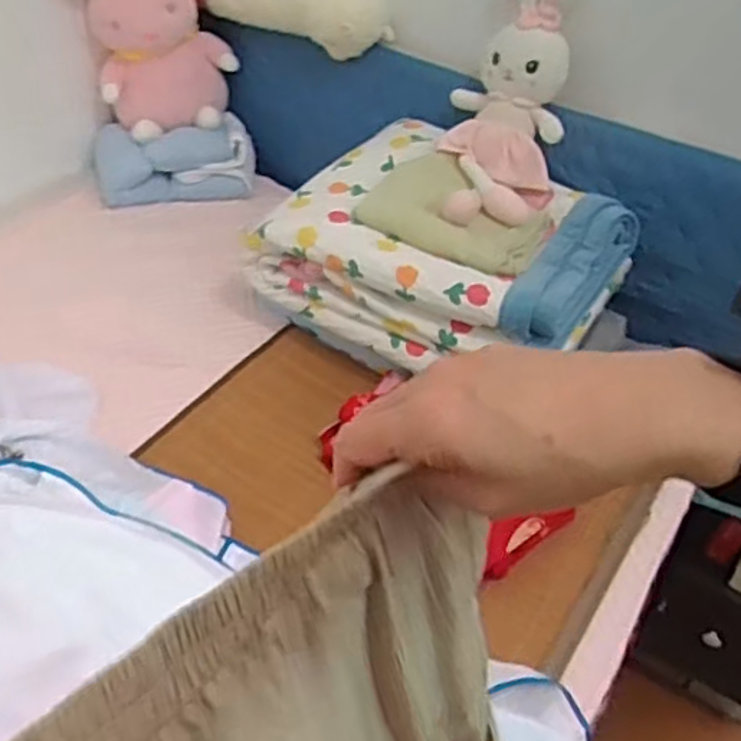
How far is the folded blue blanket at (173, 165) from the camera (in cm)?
151.1
